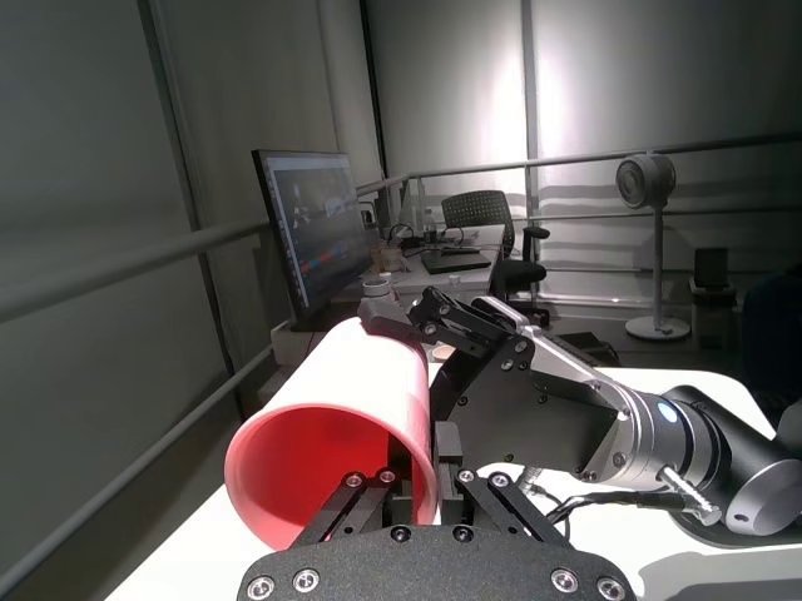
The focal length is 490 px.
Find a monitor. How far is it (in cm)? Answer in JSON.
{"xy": [307, 187], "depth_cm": 122.5}
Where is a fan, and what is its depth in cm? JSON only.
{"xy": [644, 175], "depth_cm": 241.5}
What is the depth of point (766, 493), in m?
0.251
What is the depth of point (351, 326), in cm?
21.6
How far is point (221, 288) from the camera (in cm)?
145.8
